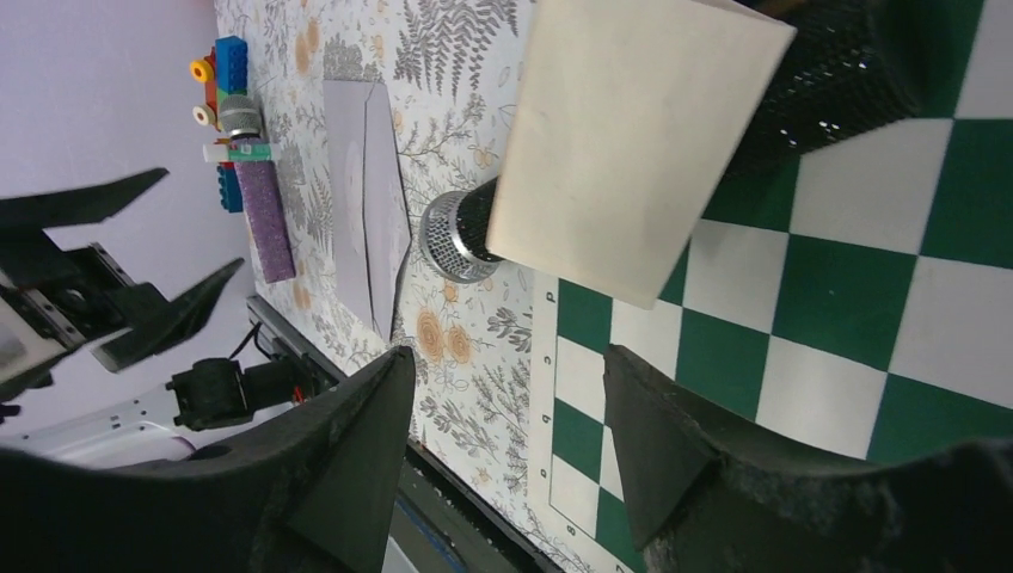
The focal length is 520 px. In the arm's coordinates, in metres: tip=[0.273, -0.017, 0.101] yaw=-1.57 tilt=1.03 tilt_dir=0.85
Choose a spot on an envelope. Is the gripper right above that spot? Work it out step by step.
Envelope: pixel (370, 211)
Spot straight below the gripper: (697, 297)
Error right in the picture ≈ -0.318 m
Error up in the picture ≈ 0.005 m
Picture right, in the arm's axes = (cos(yaw), sin(yaw)) = (cos(-1.57), sin(-1.57)) = (0.001, -1.000)
Picture up, in the arm's axes = (-sin(yaw), cos(yaw)) = (1.000, 0.001)
Move = error right · picture right + error up · picture up = -0.318 · (0.001, -1.000) + 0.005 · (1.000, 0.001) = (0.005, 0.318) m
New position = tip + move = (0.273, -0.017) + (0.005, 0.318) = (0.278, 0.301) m
Distance to move = √(0.005² + 0.318²) = 0.318 m
Lined up (within 0.02 m)? 0.318 ≥ 0.02, so no
